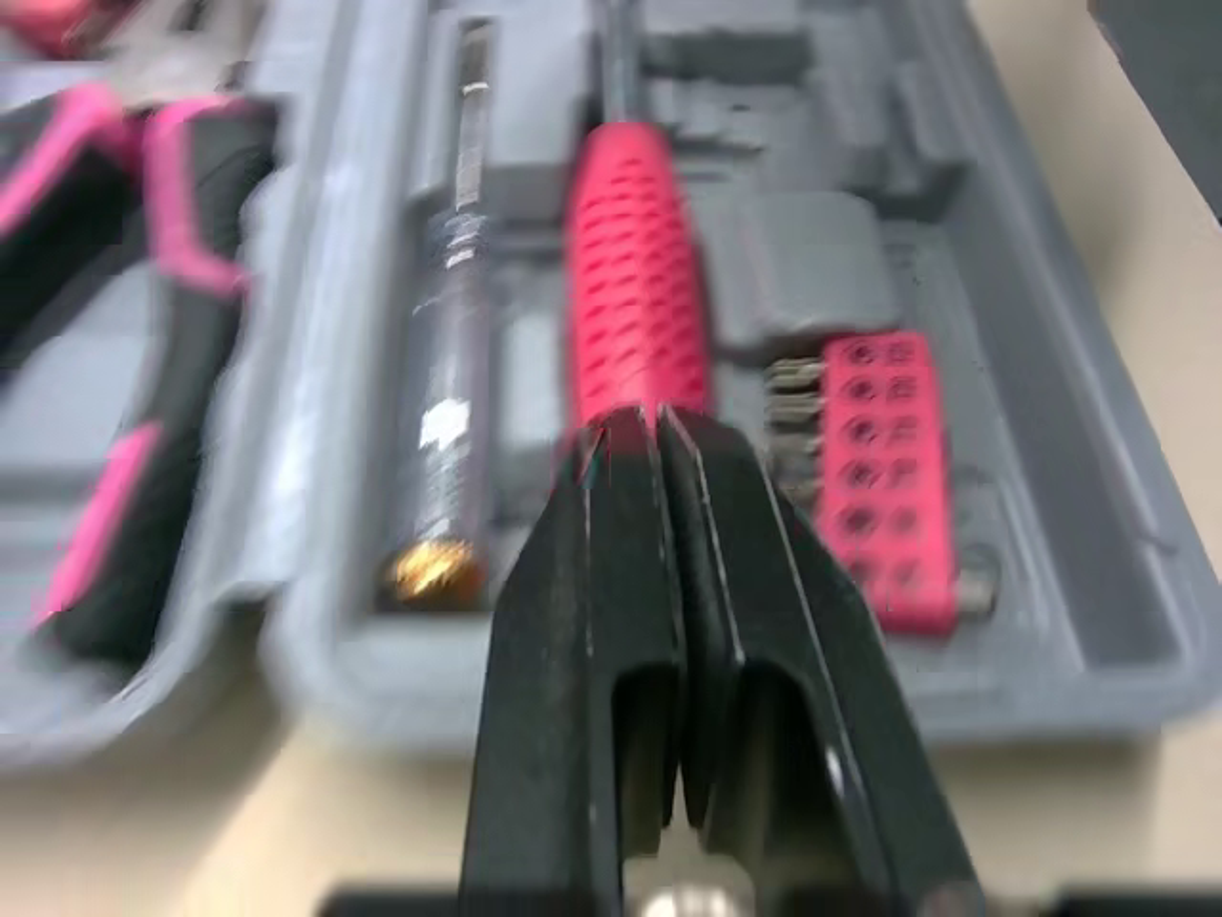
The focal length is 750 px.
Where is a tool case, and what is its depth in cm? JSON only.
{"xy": [1032, 383], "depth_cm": 12.5}
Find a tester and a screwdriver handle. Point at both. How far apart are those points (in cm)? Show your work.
Tester: pixel (455, 383), depth: about 12.0 cm
Screwdriver handle: pixel (634, 268), depth: about 12.3 cm
Offset in the image plane: about 3.5 cm
Depth offset = 12.3 - 12.0 = 0.3 cm
Straight-line distance = sqrt(offset in the image plane^2 + depth offset^2) = sqrt(3.5^2 + 0.3^2) = 3.5 cm
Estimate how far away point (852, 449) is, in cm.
10.9
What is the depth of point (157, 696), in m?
0.092
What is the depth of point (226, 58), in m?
0.155
